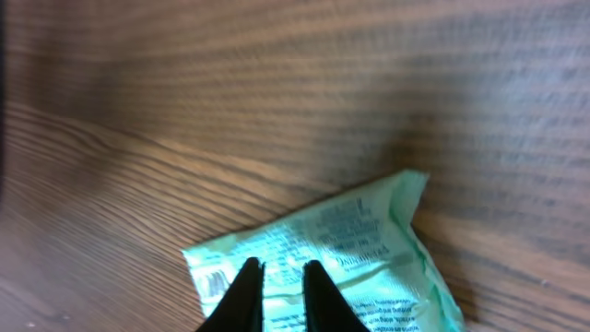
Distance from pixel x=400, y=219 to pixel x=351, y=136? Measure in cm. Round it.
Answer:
Approx. 4 cm.
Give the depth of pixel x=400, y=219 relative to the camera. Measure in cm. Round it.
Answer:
Approx. 12 cm.
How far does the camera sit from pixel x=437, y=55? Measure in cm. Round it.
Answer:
Approx. 11 cm.
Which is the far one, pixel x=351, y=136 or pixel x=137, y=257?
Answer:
Pixel x=137, y=257.
